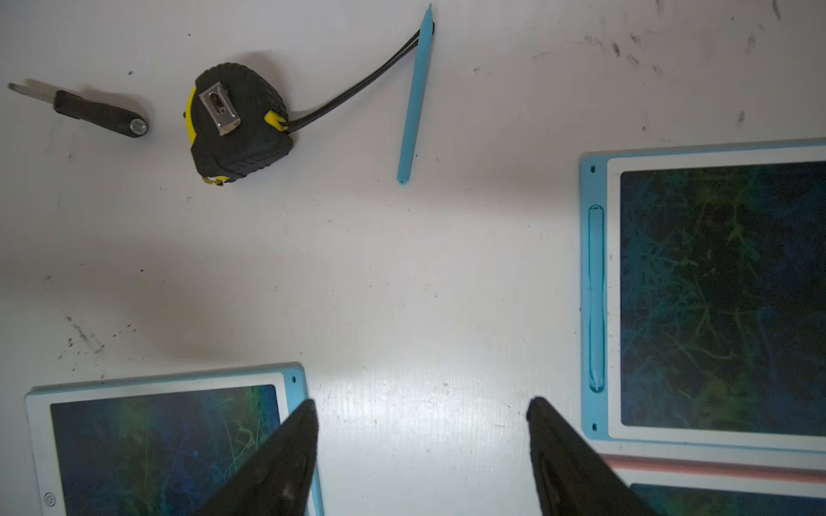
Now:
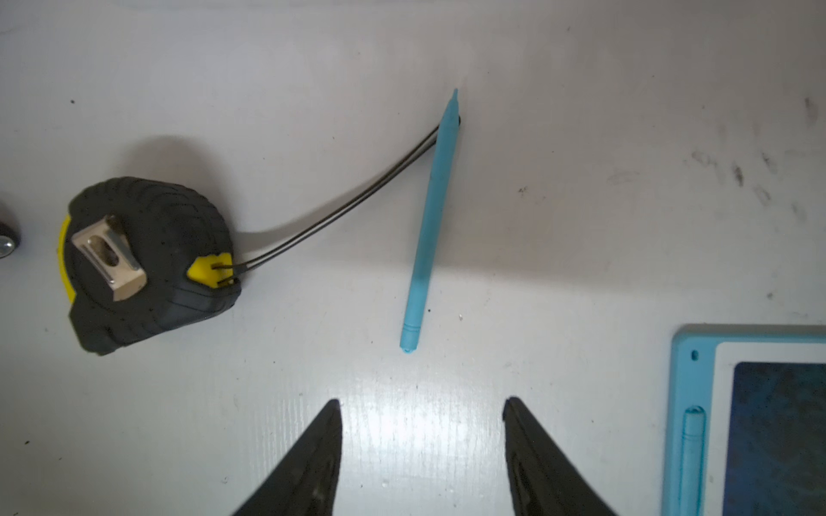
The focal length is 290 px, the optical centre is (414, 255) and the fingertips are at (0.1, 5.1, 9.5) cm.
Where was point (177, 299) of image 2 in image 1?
[258, 133]
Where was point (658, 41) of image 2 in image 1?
out of view
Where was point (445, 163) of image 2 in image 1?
[425, 53]
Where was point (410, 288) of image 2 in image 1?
[403, 140]
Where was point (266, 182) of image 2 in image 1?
[311, 77]
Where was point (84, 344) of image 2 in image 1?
[199, 169]
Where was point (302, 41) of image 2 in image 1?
out of view
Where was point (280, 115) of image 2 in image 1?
[321, 32]
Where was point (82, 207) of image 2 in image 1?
[203, 80]
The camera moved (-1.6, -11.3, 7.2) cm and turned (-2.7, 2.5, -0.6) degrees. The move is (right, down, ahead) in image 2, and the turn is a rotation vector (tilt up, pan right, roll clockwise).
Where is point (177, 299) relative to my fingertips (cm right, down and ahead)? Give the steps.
Same point in image 1: (258, 133)
Lens distortion: small, but non-square pixels can throw off triangulation
Depth ≈ 13.0 cm
Right of the camera ≈ -10.7 cm
Down from the camera ≈ 1.8 cm
Offset = (right, down, depth) - fingertips = (-10.7, 1.8, 13.0) - (0.1, 5.1, 9.5) = (-10.8, -3.3, 3.5) cm
Between the fingers? no
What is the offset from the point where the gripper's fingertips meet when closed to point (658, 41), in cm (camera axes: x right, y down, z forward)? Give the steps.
Same point in image 1: out of view, so can't triangulate
Depth ≈ 13.5 cm
Right of the camera ≈ 11.4 cm
Down from the camera ≈ -9.4 cm
Offset = (right, down, depth) - fingertips = (11.4, -9.4, 13.5) - (0.1, 5.1, 9.5) = (11.3, -14.5, 4.0) cm
Between the fingers? no
